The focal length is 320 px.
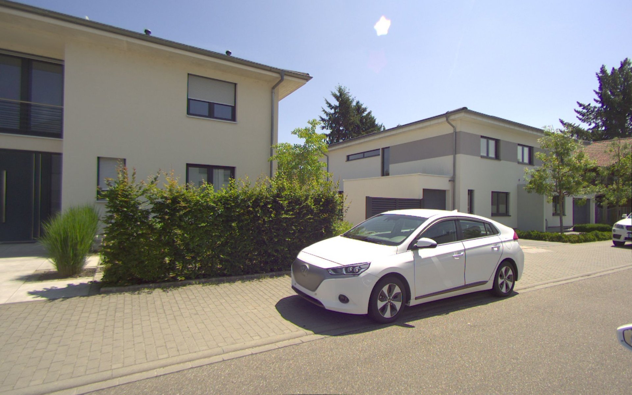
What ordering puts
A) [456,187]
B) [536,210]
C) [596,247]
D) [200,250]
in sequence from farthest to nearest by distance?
[536,210] → [456,187] → [596,247] → [200,250]

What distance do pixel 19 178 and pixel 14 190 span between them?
1.06 feet

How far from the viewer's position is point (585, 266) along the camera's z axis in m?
8.26

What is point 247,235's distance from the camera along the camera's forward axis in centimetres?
690

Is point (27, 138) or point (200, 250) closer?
point (200, 250)

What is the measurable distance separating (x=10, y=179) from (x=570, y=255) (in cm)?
1668

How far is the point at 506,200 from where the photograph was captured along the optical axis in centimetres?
2056

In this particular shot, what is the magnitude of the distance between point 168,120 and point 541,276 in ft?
35.9

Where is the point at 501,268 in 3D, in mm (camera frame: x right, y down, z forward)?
(3199, 1161, 5678)

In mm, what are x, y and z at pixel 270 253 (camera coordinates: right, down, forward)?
(-1067, 1133, 7179)

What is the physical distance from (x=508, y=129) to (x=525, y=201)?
14.7 feet

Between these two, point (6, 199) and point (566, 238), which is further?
point (566, 238)

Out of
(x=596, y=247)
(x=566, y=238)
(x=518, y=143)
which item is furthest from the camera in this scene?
(x=518, y=143)

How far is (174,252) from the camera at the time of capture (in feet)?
20.2

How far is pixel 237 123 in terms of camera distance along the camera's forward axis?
1141cm

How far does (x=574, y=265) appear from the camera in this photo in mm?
8495

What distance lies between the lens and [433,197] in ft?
58.6

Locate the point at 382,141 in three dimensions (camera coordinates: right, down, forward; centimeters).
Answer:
(452, -400, 2289)

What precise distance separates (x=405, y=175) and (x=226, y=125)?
32.9 feet

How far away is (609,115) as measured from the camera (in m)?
47.2

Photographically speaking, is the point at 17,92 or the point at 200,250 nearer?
the point at 200,250

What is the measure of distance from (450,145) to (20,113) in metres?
18.3

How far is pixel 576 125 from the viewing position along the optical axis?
4508cm
